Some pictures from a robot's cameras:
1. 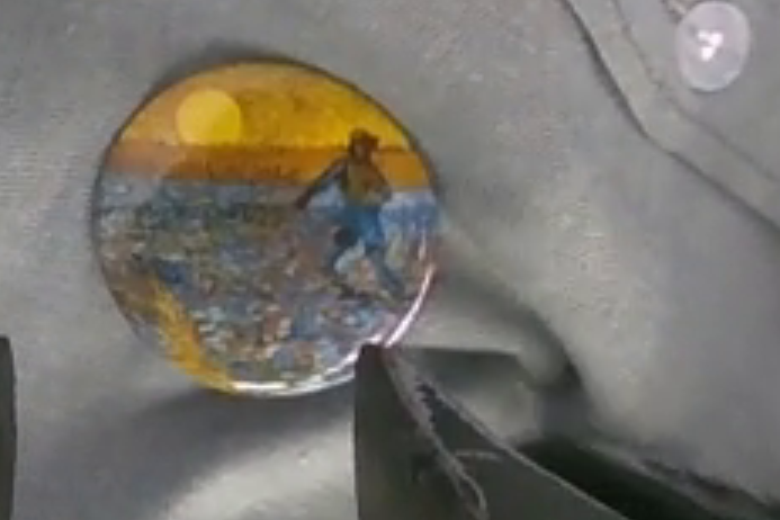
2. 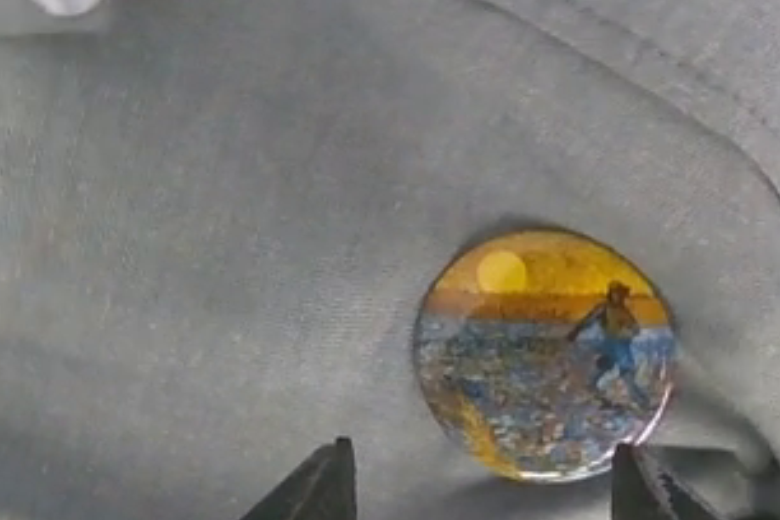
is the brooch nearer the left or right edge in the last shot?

right

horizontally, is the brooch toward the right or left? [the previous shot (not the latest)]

left

